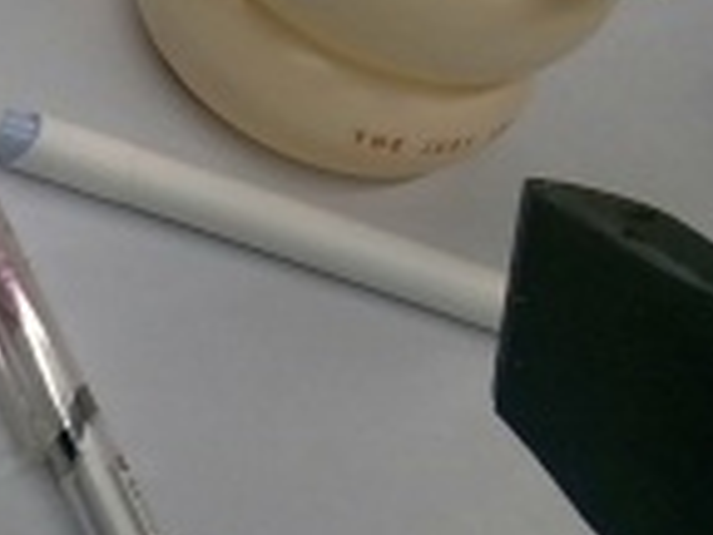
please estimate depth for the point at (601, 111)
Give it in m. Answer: Somewhere near 0.323 m.
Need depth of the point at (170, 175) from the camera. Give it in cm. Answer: Roughly 21.9 cm from the viewpoint.
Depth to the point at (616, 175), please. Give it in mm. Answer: 309 mm or so.
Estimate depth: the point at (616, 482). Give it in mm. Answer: About 101 mm from the camera.
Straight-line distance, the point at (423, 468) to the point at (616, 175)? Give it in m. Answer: Approximately 0.120 m.
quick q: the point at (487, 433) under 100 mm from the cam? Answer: No.
